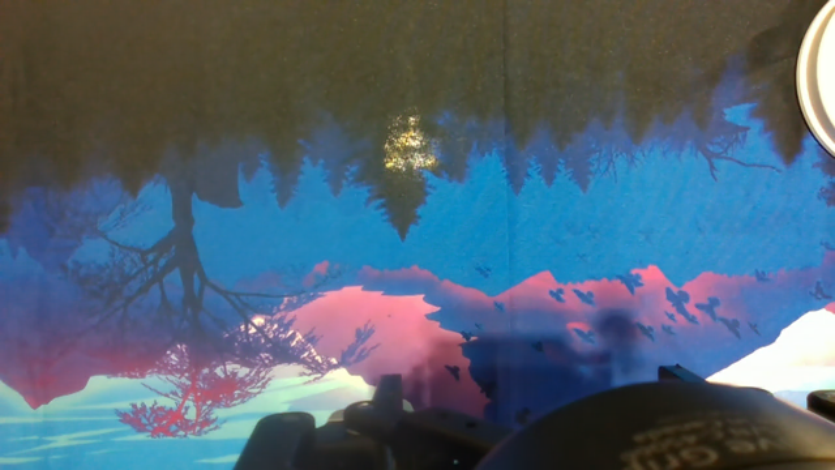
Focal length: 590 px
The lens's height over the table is forty-three centimetres.
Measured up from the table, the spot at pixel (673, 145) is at zero centimetres.
